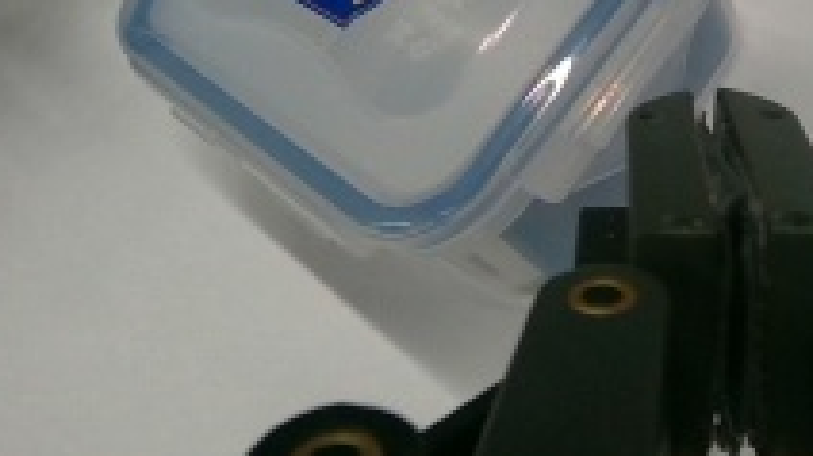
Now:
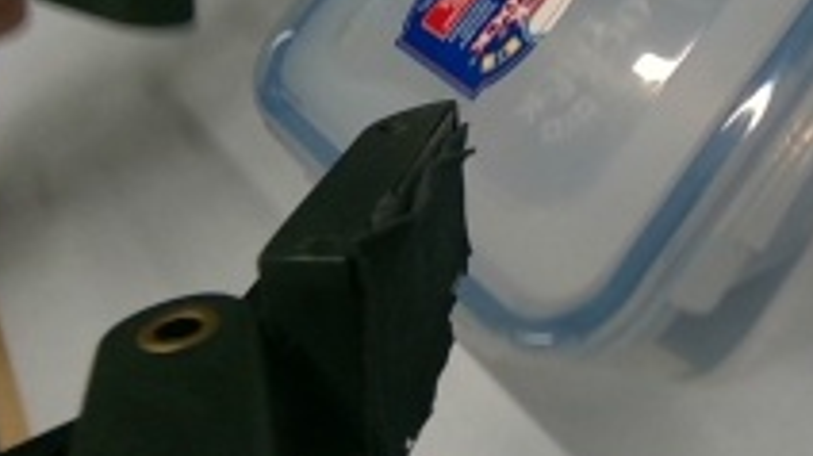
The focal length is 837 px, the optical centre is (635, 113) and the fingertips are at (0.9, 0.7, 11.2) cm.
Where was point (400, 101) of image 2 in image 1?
[273, 34]
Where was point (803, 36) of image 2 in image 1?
out of view
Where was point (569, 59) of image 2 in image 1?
out of view
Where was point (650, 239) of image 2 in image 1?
[501, 137]
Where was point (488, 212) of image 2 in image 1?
[354, 120]
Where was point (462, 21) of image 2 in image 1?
out of view
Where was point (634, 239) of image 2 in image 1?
[487, 138]
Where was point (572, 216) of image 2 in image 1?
[431, 121]
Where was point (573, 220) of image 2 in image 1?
[432, 125]
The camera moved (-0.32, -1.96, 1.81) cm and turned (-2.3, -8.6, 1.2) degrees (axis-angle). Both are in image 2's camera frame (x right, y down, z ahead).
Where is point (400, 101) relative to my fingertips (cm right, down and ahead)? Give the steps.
In image 1: (273, 34)
Lens distortion: small
With the camera's turn undone = (273, 34) rotated by (2.3, 8.6, -1.2) degrees = (411, 11)
Disparity in y = 11 − 101 = -90 px
Pixels from centre = 11 − 113 = -102 px
Depth = (focal length × move down − pixels from centre × move ahead) / disparity = (837 × (-1.96) − (-102) × 1.81) / (-90) = (-1640.52 − (-184.62)) / (-90) = -1455.9 / (-90) = 16.2 cm
Right of the camera = (x − centre x) × depth / focal length = (400 − 635) × 16.2 / 837 = -4.5 cm
Down from the camera = (y − centre y) × depth / focal length = (101 − 113) × 16.2 / 837 = -0.2 cm
From the fingertips = (right, down, depth) − fingertips = (-4.5, -0.2, 16.2) − (0.9, 0.7, 11.2) = (-5.4, -0.9, 5.0) cm
Is that point where the fingertips would close? no
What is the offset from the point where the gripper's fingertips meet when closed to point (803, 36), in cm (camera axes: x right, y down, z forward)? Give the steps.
In image 1: out of view, so can't triangulate
Estimated depth ≈ 12.4 cm
Right of the camera = (x − centre x) × depth / focal length = (803 − 635) × 12.4 / 837 = 2.5 cm
Down from the camera = (y − centre y) × depth / focal length = (36 − 113) × 12.4 / 837 = -1.1 cm
From the fingertips = (right, down, depth) − fingertips = (2.5, -1.1, 12.4) − (0.9, 0.7, 11.2) = (1.6, -1.8, 1.2) cm
Is that point where the fingertips would close? no
